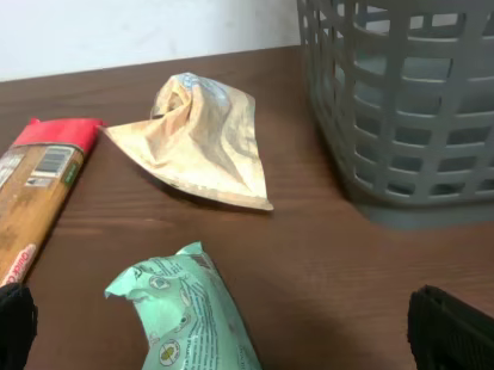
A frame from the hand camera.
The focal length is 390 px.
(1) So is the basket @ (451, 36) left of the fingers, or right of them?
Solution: right
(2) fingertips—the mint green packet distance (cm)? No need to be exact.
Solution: 14
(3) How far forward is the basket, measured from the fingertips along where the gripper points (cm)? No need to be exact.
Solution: 14
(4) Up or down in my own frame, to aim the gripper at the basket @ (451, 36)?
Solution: up
